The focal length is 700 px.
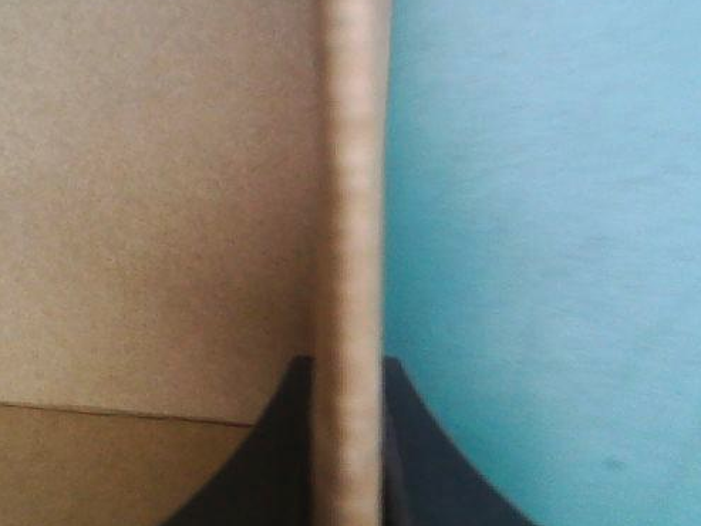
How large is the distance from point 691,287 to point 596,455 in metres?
0.07

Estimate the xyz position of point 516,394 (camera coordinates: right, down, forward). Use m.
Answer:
(0.056, 0.045, 0.244)

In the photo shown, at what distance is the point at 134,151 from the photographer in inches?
7.52

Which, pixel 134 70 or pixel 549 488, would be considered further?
pixel 549 488

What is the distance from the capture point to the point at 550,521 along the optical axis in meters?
0.25

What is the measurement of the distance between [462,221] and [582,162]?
43mm

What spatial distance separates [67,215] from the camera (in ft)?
0.65

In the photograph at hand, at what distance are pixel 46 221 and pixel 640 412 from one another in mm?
198

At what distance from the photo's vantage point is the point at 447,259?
0.779 ft

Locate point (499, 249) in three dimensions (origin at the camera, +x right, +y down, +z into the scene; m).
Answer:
(0.050, -0.005, 0.236)

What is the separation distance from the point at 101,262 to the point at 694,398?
0.20m

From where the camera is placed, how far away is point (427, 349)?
0.24 meters

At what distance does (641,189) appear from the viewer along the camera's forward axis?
0.754ft

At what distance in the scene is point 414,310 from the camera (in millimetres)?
241

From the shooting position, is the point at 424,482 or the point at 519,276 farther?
the point at 519,276

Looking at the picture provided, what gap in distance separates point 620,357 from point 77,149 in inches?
7.21

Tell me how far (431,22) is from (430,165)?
0.05 meters

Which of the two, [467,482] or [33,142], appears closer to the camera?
[467,482]

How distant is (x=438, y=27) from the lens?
224 millimetres

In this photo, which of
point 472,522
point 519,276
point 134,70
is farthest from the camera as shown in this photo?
point 519,276

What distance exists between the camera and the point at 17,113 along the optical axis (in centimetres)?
19.2

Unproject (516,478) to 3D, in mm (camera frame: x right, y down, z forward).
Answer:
(57, 74, 248)

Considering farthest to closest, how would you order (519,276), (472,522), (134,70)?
1. (519,276)
2. (134,70)
3. (472,522)
